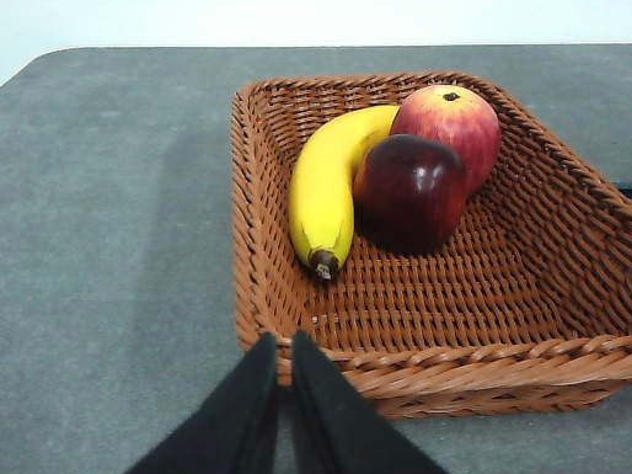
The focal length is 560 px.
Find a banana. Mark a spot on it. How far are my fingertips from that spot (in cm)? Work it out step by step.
Where the fingertips would meet: pixel (289, 347), depth ≈ 12.3 cm
Banana: pixel (327, 190), depth ≈ 30.9 cm
Forward = object depth - fingertip depth = 30.9 - 12.3 = 18.6 cm
Right of the fingertips ≈ 2.3 cm
Down from the fingertips ≈ -4.2 cm
Total distance = sqrt(forward^2 + right^2 + down^2) = sqrt(18.6^2 + 2.3^2 + (-4.2)^2) = 19.2 cm
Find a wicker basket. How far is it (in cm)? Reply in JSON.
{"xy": [546, 288], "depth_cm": 29.4}
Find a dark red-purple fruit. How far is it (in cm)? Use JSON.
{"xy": [411, 192], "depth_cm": 29.5}
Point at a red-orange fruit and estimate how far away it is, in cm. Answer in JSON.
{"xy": [450, 124], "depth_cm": 33.1}
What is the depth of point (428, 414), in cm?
23.9
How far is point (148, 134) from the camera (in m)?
0.49
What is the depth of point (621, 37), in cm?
71.0
